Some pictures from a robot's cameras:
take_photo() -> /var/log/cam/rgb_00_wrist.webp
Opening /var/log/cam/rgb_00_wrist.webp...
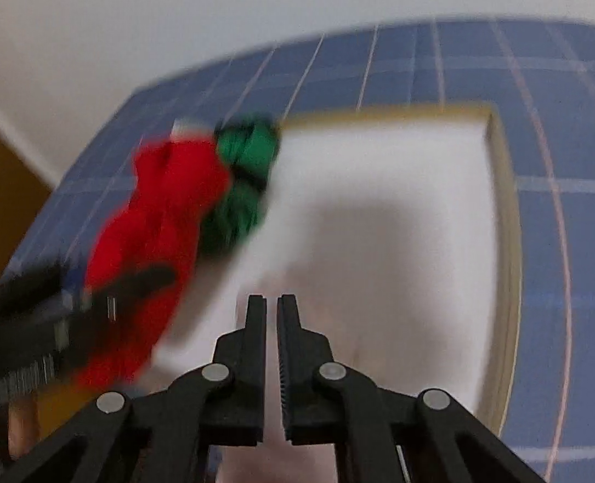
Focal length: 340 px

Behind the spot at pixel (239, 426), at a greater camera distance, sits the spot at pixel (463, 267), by 14 cm.
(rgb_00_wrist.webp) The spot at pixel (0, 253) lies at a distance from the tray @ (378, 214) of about 168 cm.
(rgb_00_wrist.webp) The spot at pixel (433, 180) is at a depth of 25 cm.
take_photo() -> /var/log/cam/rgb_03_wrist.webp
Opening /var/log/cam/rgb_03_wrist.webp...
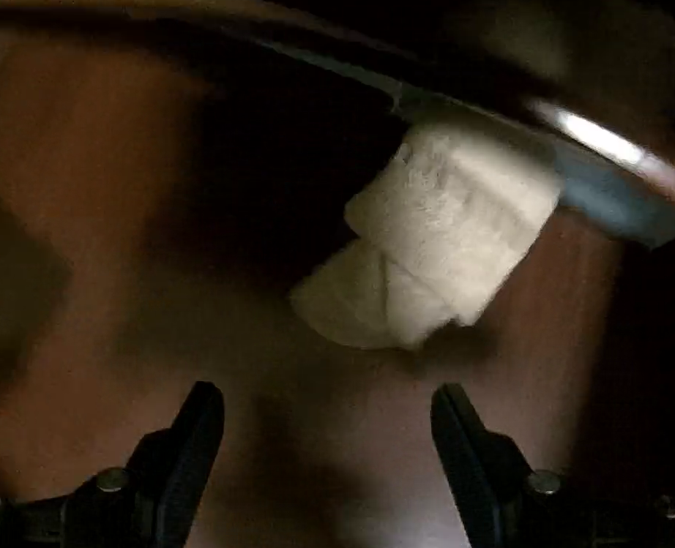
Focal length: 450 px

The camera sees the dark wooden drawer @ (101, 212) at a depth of 16 cm.
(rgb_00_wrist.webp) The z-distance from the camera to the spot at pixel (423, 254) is 22 cm.
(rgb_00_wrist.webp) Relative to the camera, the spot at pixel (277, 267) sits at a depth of 26 cm.
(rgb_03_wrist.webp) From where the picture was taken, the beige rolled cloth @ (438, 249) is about 12 cm away.
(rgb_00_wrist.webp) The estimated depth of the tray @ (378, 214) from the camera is 25 cm.
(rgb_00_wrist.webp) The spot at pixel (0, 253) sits 112 cm from the camera.
